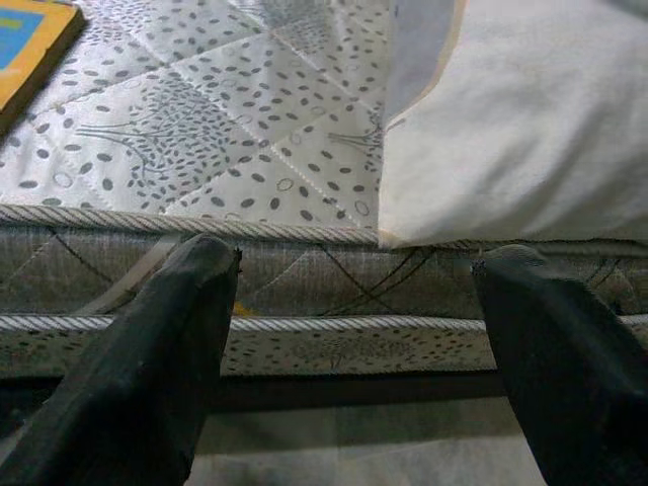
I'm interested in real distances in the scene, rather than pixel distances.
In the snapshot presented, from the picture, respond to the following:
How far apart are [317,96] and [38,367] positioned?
299 mm

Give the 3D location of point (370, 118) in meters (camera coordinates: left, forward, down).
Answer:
(-0.035, 0.318, -0.093)

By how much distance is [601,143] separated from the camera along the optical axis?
21.1 centimetres

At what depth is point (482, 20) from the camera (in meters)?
0.23

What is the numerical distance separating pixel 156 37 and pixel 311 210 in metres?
0.19

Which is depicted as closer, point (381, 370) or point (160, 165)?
point (160, 165)

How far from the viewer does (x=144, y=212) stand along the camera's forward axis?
0.763 ft

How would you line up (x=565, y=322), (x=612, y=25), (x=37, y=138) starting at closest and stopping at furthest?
(x=565, y=322) → (x=612, y=25) → (x=37, y=138)

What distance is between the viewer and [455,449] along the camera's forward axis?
609 mm

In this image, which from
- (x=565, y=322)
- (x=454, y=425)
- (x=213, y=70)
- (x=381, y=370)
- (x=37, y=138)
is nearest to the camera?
(x=565, y=322)

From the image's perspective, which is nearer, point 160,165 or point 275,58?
point 160,165

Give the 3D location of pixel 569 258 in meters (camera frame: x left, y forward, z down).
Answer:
(-0.161, 0.271, 0.012)

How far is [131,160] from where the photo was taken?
0.25 metres

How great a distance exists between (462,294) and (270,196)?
5.62 inches

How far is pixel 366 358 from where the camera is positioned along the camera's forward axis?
36.2cm

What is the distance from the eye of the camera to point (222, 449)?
0.56m

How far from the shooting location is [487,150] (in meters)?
0.22

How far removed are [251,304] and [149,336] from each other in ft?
0.67

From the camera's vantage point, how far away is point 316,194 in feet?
0.86

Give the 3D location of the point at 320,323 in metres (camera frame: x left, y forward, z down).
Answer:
(0.002, 0.282, 0.057)

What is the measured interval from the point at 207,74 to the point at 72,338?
20.5 centimetres

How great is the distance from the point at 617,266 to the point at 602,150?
0.366 ft

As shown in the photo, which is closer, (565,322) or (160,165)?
(565,322)
